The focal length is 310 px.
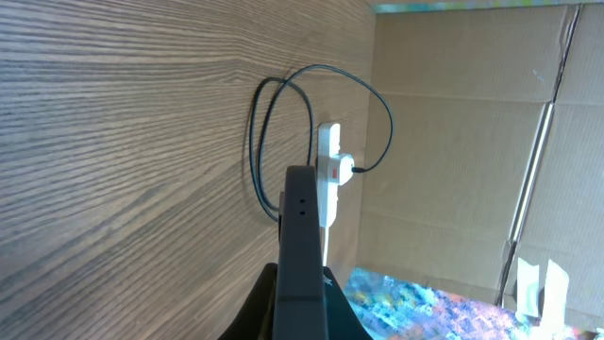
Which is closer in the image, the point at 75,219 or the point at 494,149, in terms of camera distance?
the point at 75,219

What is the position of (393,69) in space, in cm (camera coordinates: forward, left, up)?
(85.8, -25.2, 28.3)

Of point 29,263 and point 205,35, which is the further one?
point 205,35

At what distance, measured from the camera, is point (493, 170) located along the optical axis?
2.685ft

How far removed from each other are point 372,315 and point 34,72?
3.895 feet

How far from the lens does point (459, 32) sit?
76.8 cm

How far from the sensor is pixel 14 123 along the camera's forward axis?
0.158 m

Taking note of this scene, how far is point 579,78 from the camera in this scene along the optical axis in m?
0.692

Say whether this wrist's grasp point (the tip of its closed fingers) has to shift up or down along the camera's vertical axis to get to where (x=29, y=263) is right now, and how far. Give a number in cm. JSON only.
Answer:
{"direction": "down", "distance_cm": 2.0}

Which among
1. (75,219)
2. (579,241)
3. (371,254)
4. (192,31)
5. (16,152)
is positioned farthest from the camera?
(371,254)

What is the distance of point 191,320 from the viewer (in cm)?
30.8

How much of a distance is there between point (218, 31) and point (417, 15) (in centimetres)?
69.3

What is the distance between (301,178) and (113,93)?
0.166 meters

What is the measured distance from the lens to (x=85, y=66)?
18.5 cm

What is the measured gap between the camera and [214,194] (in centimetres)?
31.6

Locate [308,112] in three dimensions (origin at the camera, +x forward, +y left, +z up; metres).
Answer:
(0.506, -0.008, 0.095)

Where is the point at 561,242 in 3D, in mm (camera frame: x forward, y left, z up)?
(796, -677, -188)

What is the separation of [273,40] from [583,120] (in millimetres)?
769

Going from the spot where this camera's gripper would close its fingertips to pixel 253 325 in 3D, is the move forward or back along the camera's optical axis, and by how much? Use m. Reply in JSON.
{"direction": "back", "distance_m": 0.036}

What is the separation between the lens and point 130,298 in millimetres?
239

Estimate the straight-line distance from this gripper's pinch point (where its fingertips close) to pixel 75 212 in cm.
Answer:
17.2

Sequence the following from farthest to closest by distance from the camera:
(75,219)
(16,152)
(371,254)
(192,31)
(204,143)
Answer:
(371,254)
(204,143)
(192,31)
(75,219)
(16,152)

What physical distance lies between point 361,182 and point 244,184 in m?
0.661

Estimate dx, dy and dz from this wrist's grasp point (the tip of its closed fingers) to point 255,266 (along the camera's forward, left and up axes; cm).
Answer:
(32.0, 6.4, -9.7)

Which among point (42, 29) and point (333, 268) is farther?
point (333, 268)

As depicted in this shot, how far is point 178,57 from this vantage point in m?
0.248

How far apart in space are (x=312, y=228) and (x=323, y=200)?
1.670 feet
